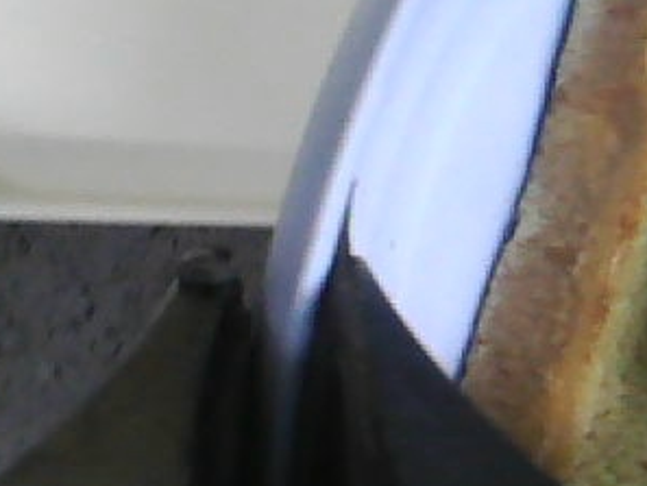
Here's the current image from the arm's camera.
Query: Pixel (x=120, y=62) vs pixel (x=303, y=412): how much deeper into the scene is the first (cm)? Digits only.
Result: 14.5
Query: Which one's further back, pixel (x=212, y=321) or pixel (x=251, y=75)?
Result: pixel (x=251, y=75)
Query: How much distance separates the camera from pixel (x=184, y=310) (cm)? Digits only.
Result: 10.8
